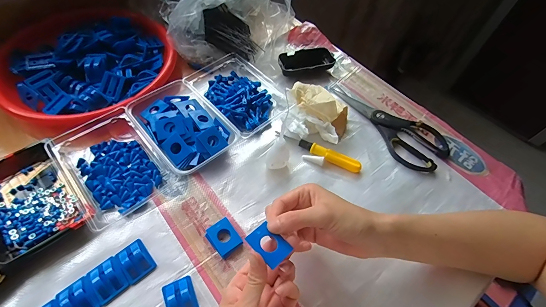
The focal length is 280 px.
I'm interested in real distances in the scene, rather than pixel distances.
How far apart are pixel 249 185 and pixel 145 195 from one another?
0.481ft

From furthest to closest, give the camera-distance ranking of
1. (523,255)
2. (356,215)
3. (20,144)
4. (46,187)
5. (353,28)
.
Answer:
(353,28) > (20,144) > (46,187) > (523,255) > (356,215)

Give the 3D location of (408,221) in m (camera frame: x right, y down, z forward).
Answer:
(0.148, 0.075, 0.316)

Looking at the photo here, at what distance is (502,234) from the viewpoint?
33.3cm

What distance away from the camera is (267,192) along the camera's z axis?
420 millimetres

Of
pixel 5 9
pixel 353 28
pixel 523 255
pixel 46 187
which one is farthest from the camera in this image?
pixel 353 28

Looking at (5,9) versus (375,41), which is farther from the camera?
(375,41)

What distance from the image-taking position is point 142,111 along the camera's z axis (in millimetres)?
449

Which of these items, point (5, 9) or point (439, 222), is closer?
point (439, 222)

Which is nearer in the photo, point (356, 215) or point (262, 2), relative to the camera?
point (356, 215)

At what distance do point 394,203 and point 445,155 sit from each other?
142 millimetres

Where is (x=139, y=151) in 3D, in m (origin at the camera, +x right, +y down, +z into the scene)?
(-0.206, -0.003, 0.429)

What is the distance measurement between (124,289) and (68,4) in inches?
24.31

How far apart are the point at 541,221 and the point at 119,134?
59.0cm

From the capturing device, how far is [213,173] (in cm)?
43.0

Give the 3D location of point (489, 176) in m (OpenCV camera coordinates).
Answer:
(0.347, 0.037, 0.464)

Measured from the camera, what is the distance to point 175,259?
1.168 ft

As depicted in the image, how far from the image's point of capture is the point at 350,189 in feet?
1.411

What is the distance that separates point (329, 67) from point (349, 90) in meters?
0.063

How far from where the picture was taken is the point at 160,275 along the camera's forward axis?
345mm

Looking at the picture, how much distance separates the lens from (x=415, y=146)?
47.7cm

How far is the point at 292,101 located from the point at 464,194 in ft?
1.001

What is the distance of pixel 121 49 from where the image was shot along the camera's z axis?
510mm
